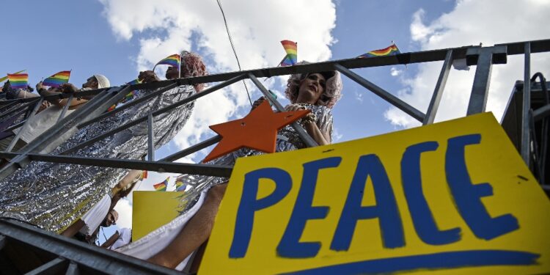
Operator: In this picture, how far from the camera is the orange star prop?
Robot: 2.53 m
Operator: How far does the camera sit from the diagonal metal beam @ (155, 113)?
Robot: 3.18 m
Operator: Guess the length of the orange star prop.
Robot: 0.50 m
